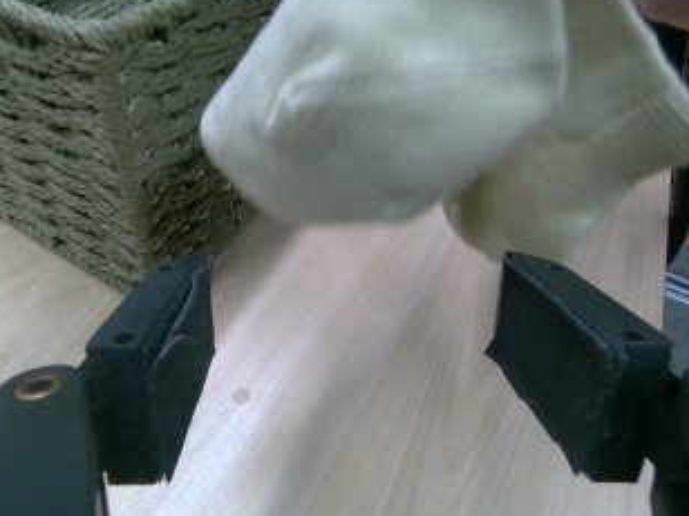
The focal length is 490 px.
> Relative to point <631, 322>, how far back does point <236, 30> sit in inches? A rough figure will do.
4
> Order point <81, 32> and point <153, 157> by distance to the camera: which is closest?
point <81, 32>
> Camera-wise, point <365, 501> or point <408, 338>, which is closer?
point <365, 501>
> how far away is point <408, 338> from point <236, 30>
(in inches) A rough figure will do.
6
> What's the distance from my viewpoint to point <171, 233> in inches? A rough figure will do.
7
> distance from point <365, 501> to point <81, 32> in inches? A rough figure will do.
7
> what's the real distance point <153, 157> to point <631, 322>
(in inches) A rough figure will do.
6
